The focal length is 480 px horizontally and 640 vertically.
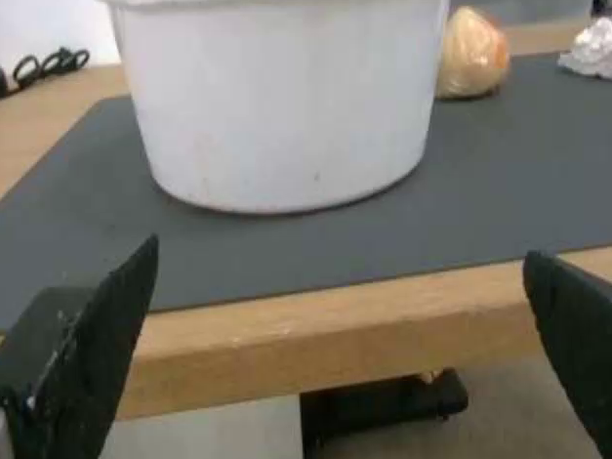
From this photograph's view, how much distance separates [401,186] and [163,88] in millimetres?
148

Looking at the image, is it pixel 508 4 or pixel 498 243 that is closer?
pixel 498 243

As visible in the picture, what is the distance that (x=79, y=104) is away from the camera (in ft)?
1.807

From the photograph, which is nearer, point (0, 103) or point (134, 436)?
point (0, 103)

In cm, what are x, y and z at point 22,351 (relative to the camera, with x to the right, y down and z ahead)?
(-5.1, 1.6, 8.4)

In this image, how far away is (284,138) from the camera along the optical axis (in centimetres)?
24.9

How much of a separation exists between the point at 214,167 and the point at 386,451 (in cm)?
103.5

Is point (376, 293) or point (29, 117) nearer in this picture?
point (376, 293)

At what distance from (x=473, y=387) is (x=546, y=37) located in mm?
819

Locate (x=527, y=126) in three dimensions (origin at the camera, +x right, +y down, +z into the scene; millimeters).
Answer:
(177, -61, 382)

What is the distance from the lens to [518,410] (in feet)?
4.098

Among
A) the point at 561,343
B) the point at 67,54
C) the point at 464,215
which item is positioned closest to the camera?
the point at 561,343

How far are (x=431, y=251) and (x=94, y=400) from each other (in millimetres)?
181

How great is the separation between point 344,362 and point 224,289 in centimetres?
6.2

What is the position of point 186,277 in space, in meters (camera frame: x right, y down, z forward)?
(-0.058, 0.018, 0.233)

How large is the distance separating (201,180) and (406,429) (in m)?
1.081

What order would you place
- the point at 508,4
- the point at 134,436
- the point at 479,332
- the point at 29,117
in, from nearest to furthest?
the point at 479,332 → the point at 29,117 → the point at 134,436 → the point at 508,4

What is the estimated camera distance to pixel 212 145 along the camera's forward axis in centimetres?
25.4

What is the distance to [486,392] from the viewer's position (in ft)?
4.281

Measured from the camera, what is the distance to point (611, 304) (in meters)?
0.094

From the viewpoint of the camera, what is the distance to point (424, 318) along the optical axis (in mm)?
209

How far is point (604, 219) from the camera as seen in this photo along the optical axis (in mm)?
256

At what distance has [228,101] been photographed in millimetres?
241
